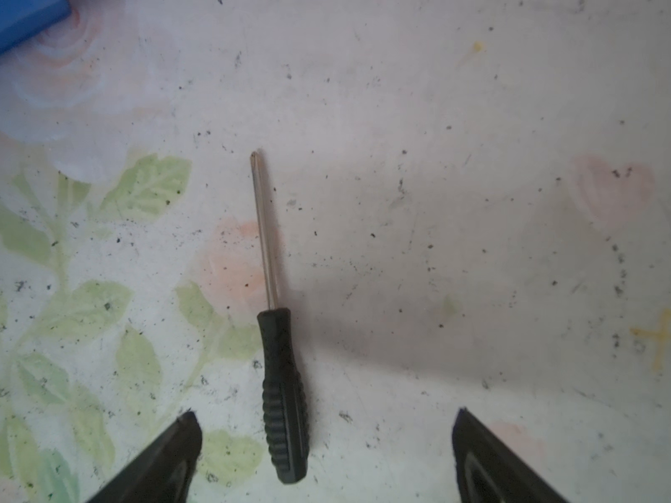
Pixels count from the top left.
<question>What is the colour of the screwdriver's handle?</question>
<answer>The handle of the screwdriver is black.</answer>
<question>The screwdriver at (283, 392) is how far from the camera?</question>
<answer>12.7 centimetres.</answer>
<question>Please report the distance between the lens and pixel (97, 329).</question>
<answer>14.6 centimetres.</answer>
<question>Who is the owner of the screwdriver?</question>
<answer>The photo does not show who owns the screwdriver, so I cannot tell.</answer>
<question>how far between the screwdriver at (283, 392) and pixel (97, 329)</question>
<answer>10.8 centimetres.</answer>
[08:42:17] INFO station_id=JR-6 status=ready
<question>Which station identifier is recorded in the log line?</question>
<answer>JR-6</answer>
<question>I'd like to know the distance between pixel (545, 409) and pixel (263, 443).</question>
<answer>14.0 centimetres.</answer>
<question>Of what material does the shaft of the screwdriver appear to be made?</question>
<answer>Apparently metal.</answer>
